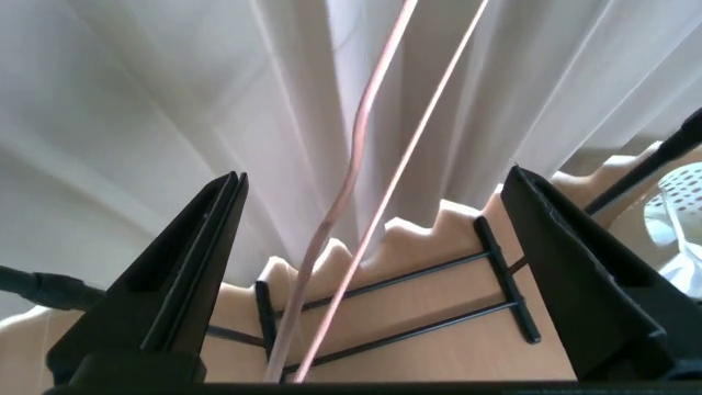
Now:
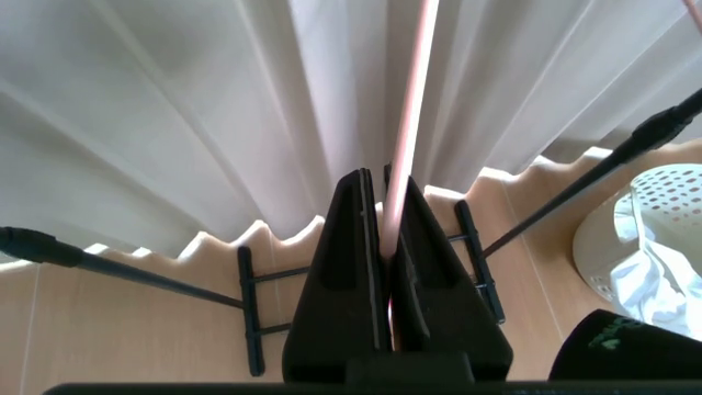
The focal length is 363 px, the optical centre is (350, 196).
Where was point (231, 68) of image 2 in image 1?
[252, 96]
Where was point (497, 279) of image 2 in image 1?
[527, 296]
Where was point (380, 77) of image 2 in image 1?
[398, 96]
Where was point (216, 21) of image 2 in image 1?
[238, 48]
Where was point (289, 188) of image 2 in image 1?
[306, 216]
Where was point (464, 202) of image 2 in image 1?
[483, 218]
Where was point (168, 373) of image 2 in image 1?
out of view
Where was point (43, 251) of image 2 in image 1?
[70, 297]
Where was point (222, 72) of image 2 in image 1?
[243, 101]
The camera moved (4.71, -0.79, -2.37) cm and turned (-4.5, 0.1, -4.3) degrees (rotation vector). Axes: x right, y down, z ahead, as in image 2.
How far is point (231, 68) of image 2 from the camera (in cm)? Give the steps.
Same point in image 1: (252, 96)
Lens distortion: small
Without the rotation = (252, 96) rotated by (4.5, -0.1, 4.3) degrees = (258, 57)
Disparity in x = 258 - 231 = 27 px
Pixels from centre = 258 - 350 = -92 px
Depth = (focal length * move right - pixels from centre * move ahead) / disparity = (363 * 4.71 - (-92) * (-2.37)) / 27 = (1709.73 - 218.04) / 27 = 1491.69 / 27 = 55.2 cm
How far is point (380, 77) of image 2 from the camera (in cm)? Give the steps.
Same point in image 1: (398, 96)
Lens distortion: small
Without the rotation = (398, 96) rotated by (4.5, -0.1, 4.3) degrees = (407, 69)
Disparity in x = 407 - 380 = 27 px
Pixels from centre = 407 - 350 = 57 px
Depth = (focal length * move right - pixels from centre * move ahead) / disparity = (363 * 4.71 - 57 * (-2.37)) / 27 = (1709.73 - (-135.09)) / 27 = 1844.82 / 27 = 68.3 cm
